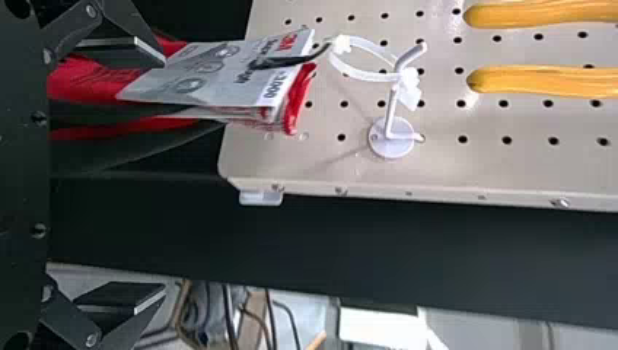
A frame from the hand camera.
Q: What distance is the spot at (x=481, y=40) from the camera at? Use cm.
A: The camera is separated from the spot at (x=481, y=40) by 24.6 centimetres.
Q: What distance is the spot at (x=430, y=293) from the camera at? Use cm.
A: The camera is separated from the spot at (x=430, y=293) by 24.6 centimetres.
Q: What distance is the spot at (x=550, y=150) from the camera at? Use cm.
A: The camera is separated from the spot at (x=550, y=150) by 21.1 centimetres.
